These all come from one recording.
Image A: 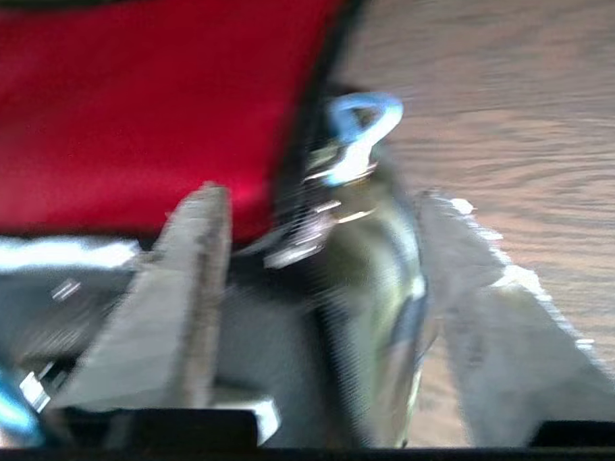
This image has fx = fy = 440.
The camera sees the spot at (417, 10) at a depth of 248 mm.
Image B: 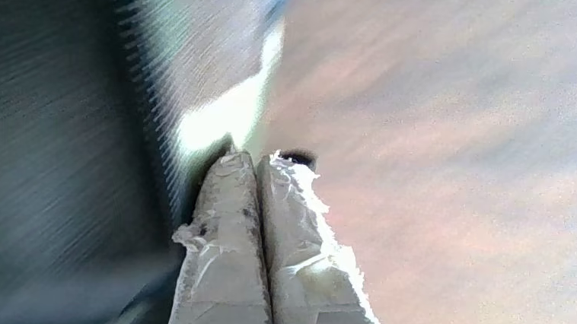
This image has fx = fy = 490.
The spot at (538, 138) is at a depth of 296 mm.
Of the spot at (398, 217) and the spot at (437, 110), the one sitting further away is the spot at (398, 217).
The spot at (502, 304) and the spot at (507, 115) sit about 179 mm from each other.
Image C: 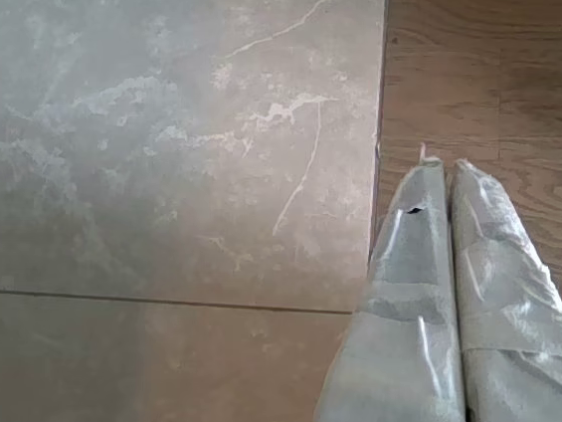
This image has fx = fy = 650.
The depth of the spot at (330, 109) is 719 mm.
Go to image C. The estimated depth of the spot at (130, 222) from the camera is 727 mm.
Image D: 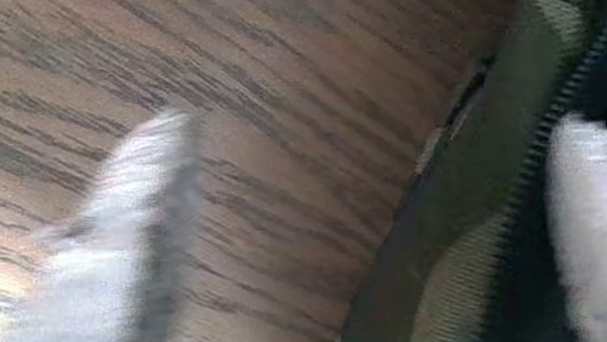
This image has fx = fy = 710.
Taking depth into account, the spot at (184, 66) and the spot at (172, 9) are 14 mm apart.
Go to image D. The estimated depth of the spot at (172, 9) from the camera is 157 mm.
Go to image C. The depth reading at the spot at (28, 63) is 793 mm.
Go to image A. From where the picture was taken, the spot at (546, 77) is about 244 mm away.
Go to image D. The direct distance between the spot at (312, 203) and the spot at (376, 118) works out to 29 mm.
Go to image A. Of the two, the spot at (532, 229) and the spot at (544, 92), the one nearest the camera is the spot at (544, 92).
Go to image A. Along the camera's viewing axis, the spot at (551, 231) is 282 mm out.
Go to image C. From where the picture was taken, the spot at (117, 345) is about 699 mm away.
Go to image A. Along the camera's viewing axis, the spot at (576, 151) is 256 mm out.
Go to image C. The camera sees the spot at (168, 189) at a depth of 728 mm.
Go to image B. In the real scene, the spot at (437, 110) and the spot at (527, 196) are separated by 90 mm, point to point.
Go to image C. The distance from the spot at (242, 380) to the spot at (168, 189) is 221 mm.
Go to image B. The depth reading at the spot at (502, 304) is 396 mm.
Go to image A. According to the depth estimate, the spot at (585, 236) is 276 mm from the camera.
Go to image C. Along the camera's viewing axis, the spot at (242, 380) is 666 mm out.
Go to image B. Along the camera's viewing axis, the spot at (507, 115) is 286 mm out.
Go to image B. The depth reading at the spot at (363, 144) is 301 mm.
